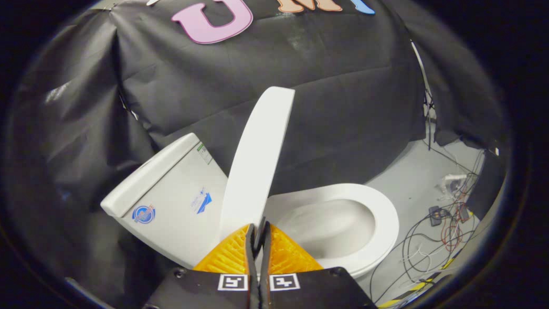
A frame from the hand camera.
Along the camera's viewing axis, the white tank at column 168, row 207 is twenty-four centimetres out.
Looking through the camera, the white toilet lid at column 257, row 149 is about thirteen centimetres away.
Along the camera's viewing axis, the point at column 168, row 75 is forty-seven centimetres out.
